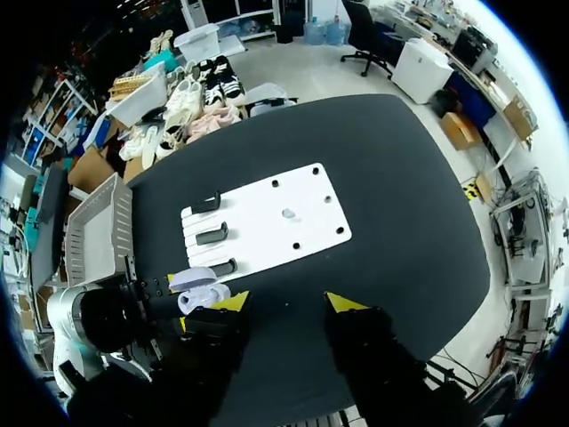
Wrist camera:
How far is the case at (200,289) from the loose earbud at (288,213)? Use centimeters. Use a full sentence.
As the crow flies, the case at (200,289) to the loose earbud at (288,213) is 18.8 cm.
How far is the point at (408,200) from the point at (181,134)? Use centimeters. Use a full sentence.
As the crow flies, the point at (408,200) to the point at (181,134) is 84.2 cm.
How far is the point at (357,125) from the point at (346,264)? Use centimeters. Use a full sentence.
As the crow flies, the point at (357,125) to the point at (346,264) is 32.4 cm.
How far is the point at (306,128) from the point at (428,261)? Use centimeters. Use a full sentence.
As the crow flies, the point at (306,128) to the point at (428,261) is 39.7 cm.
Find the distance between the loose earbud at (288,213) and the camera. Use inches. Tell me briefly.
The loose earbud at (288,213) sits 11.9 in from the camera.
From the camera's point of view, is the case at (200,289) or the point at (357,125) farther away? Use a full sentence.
Comparing how far the point at (357,125) and the case at (200,289) are from the camera, the farther is the point at (357,125).
